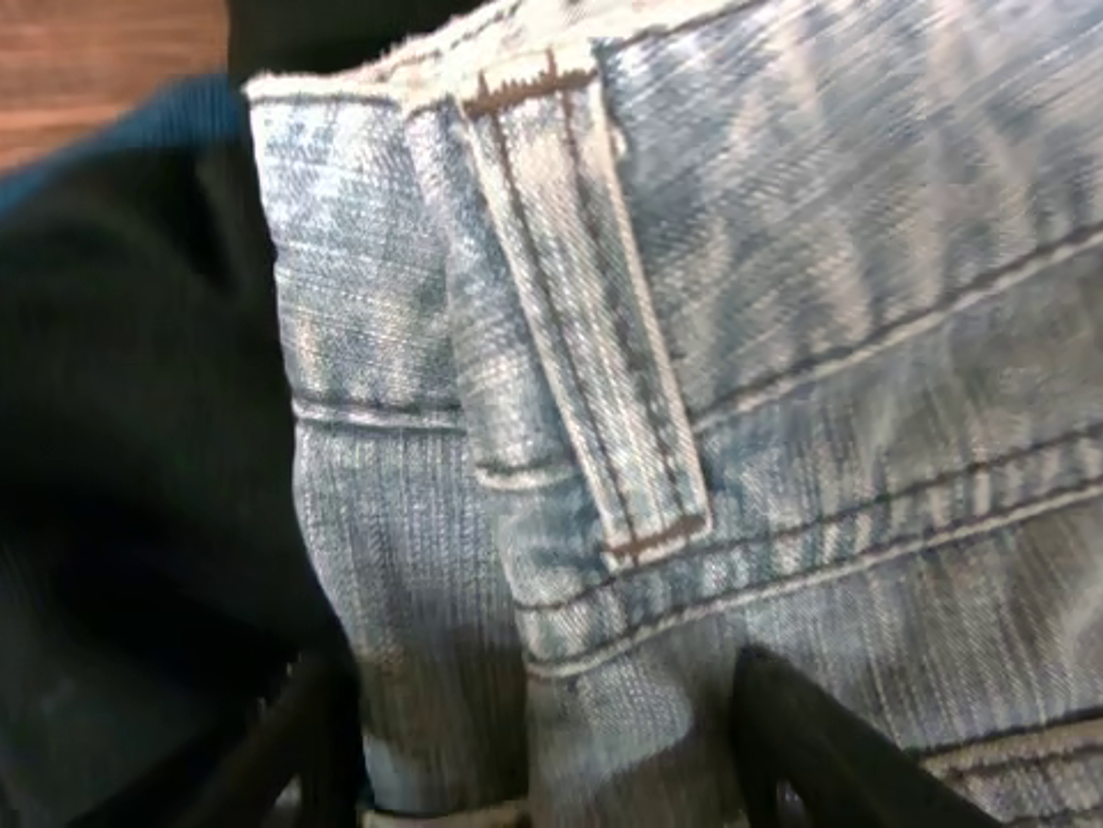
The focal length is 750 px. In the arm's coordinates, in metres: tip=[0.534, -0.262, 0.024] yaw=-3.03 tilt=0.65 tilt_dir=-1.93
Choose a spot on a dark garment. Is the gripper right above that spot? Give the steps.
Dark garment: at (54, 461)
Where the gripper would land: (550, 685)
Gap right in the picture: about -0.062 m
Gap up in the picture: about 0.028 m
Picture right, in the arm's axes = (cos(yaw), sin(yaw)) = (cos(-3.03), sin(-3.03)) = (-0.994, -0.111)
Picture up, in the arm's axes = (-sin(yaw), cos(yaw)) = (0.111, -0.994)
Move = gap right * picture right + gap up * picture up = -0.062 * (-0.994, -0.111) + 0.028 * (0.111, -0.994) = (0.065, -0.021) m
New position = tip + move = (0.534, -0.262) + (0.065, -0.021) = (0.599, -0.283) m
Distance to move = sqrt(0.065^2 + (-0.021)^2) = 0.068 m
Lined up (within 0.02 m)? 0.068 >= 0.02, so no
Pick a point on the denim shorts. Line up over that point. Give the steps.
Denim shorts: at (860, 346)
Where the gripper would land: (550, 685)
Gap right in the picture: about 0.033 m
Gap up in the picture: about 0.043 m
Picture right, in the arm's axes = (cos(yaw), sin(yaw)) = (cos(-3.03), sin(-3.03)) = (-0.994, -0.111)
Picture up, in the arm's axes = (-sin(yaw), cos(yaw)) = (0.111, -0.994)
Move = gap right * picture right + gap up * picture up = 0.033 * (-0.994, -0.111) + 0.043 * (0.111, -0.994) = (-0.028, -0.046) m
New position = tip + move = (0.534, -0.262) + (-0.028, -0.046) = (0.506, -0.308) m
Distance to move = sqrt((-0.028)^2 + (-0.046)^2) = 0.054 m
Already lined up (within 0.02 m)? 0.054 >= 0.02, so no
